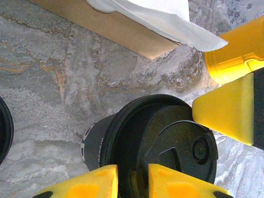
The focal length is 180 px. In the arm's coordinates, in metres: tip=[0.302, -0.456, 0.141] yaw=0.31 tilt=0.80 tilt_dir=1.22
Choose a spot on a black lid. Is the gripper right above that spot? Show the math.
Black lid: at (172, 144)
Where the gripper would land: (131, 174)
Error right in the image ≈ 0.026 m
Error up in the image ≈ 0.015 m
Image right, in the arm's axes = (cos(yaw), sin(yaw)) = (cos(0.31), sin(0.31)) = (0.952, 0.305)
Image up, in the arm's axes = (-sin(yaw), cos(yaw)) = (-0.305, 0.952)
Move = error right × image right + error up × image up = 0.026 × (0.952, 0.305) + 0.015 × (-0.305, 0.952) = (0.020, 0.022) m
Target = tip + move = (0.302, -0.456) + (0.020, 0.022) = (0.322, -0.434) m
Length of the move = √(0.020² + 0.022²) = 0.030 m
Lined up (within 0.02 m)? 0.030 ≥ 0.02, so no
